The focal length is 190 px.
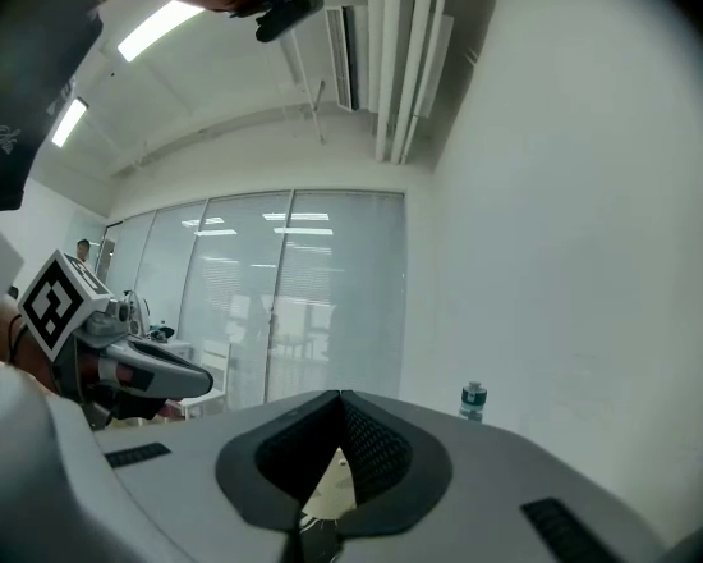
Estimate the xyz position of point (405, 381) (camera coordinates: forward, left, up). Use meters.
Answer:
(1.345, -0.425, -0.766)

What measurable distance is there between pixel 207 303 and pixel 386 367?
5.835ft

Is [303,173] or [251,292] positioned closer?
[251,292]

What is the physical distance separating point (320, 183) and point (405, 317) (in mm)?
1504

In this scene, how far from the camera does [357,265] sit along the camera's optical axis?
162.9cm

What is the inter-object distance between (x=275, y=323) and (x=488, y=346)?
1512mm

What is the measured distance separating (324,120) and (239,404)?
129.60 inches

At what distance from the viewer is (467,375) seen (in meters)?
0.865

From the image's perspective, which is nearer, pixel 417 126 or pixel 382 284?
pixel 382 284

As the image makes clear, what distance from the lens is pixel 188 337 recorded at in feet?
5.096

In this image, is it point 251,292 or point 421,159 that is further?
point 421,159

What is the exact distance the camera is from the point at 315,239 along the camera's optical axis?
5.601 feet

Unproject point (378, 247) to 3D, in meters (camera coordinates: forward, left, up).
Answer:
(1.656, -0.237, 0.294)

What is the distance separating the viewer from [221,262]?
171.3 centimetres

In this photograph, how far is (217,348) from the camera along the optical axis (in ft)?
4.662

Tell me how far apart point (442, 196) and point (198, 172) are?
3016 millimetres

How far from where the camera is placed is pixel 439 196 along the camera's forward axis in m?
1.597

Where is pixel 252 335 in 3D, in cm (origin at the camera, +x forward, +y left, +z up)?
(153.0, 87.0, -47.1)

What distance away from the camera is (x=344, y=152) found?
190.4 centimetres

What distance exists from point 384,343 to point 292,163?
2067 mm

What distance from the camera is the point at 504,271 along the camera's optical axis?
2.352ft
